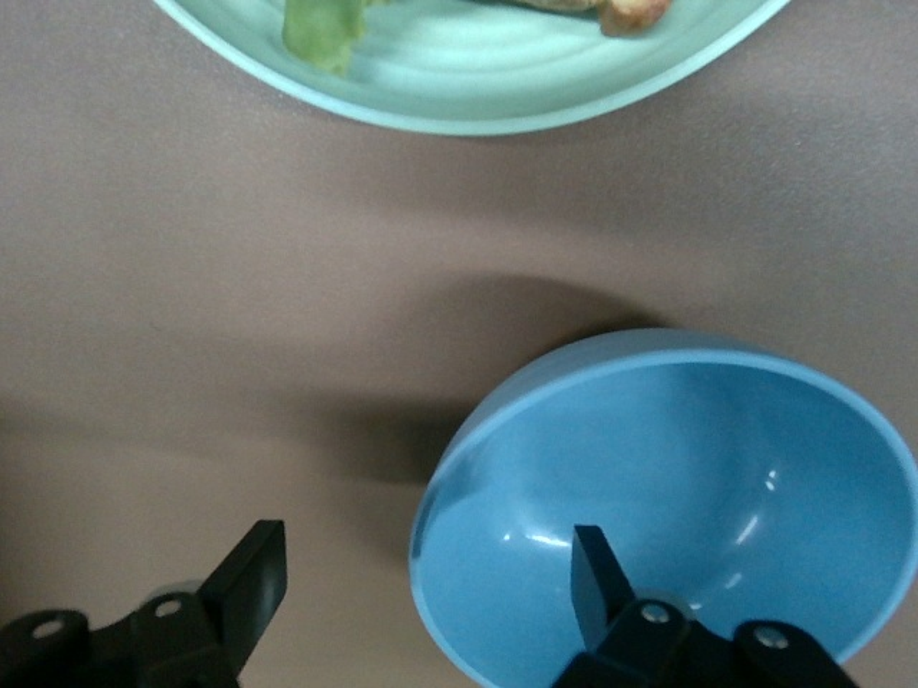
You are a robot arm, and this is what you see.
In the wrist camera view, aligning the jaws with the green plate at (466,68) takes a move of 11 mm to the right and 135 mm up.
The lateral offset of the lettuce leaf at (323,29) from the gripper fingertips is 20 mm to the left.
In the plane normal to the approach direction, the tool must move to align with the blue bowl at (750,490) by 110 mm to the right and 11 mm up.
Ignoring sideways offset, the blue bowl at (750,490) is ahead of the fingertips along the approach axis by 28 mm.
In gripper coordinates, the vertical delta from the gripper's pointing axis to the lettuce leaf at (323,29) is 136 mm up.
